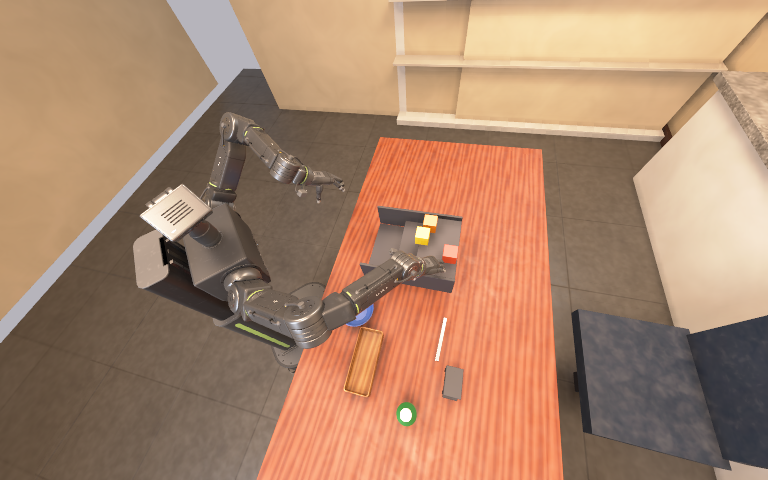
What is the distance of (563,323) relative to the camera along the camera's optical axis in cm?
173.7

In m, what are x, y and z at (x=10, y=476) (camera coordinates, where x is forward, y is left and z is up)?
(1.616, 2.236, -1.416)

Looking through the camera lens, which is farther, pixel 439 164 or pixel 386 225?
pixel 439 164

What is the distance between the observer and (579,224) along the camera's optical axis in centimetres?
208.6

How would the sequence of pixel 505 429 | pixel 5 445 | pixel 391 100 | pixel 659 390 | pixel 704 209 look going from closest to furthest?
pixel 505 429 < pixel 659 390 < pixel 704 209 < pixel 5 445 < pixel 391 100

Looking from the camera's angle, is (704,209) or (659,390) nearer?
(659,390)

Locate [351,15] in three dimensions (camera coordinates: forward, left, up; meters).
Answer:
(2.280, 0.275, 1.897)

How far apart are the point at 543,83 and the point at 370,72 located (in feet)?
5.14

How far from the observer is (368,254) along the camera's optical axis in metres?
1.23

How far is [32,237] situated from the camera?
2.27 meters

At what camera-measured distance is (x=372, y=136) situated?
9.390ft

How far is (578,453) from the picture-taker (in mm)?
1410

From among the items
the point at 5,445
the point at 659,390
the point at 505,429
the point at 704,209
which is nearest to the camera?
the point at 505,429

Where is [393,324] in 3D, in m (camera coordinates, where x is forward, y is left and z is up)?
(1.057, -0.037, -0.331)

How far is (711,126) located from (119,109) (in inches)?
189.07

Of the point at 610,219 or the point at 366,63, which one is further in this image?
the point at 366,63

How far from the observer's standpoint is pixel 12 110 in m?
2.07

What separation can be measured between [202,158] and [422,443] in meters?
3.36

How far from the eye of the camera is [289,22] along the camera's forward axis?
2.44 metres

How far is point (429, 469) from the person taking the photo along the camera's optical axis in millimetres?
824

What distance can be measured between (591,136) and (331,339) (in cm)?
293.8

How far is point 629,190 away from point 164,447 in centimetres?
374.0

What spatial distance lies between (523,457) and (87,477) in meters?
2.39
